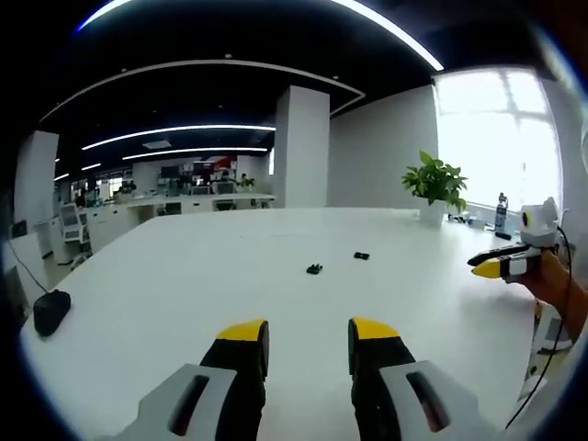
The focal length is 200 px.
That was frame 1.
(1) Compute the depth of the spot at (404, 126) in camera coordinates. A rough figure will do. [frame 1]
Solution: 84 in
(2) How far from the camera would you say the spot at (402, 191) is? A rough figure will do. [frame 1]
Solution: 94 in
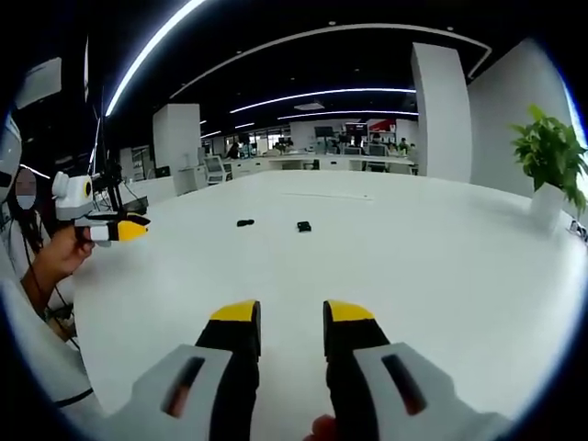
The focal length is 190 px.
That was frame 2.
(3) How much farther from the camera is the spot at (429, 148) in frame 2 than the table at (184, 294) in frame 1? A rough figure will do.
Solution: 64 in
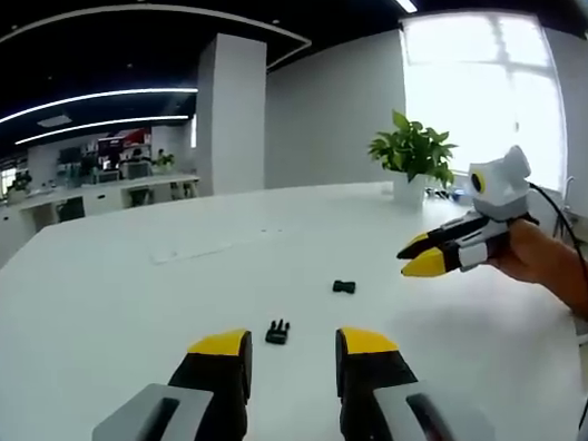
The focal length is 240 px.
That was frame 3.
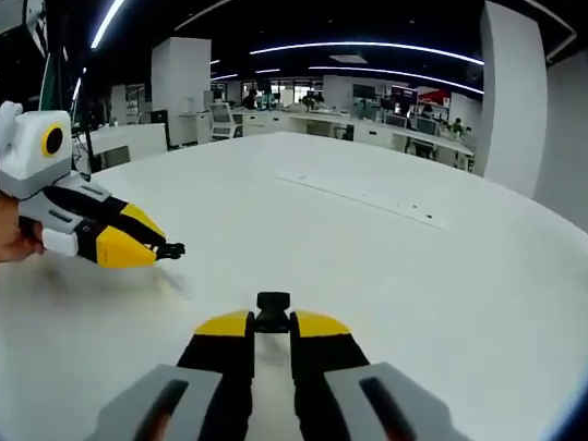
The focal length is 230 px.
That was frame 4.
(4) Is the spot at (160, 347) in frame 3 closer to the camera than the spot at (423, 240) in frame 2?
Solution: yes
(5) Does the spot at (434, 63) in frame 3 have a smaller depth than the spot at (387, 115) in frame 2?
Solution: yes
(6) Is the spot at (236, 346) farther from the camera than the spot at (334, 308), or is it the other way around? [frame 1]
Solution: the spot at (334, 308)
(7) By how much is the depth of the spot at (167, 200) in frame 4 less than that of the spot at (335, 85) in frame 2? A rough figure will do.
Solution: 132 in
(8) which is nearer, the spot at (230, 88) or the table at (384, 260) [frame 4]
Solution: the table at (384, 260)
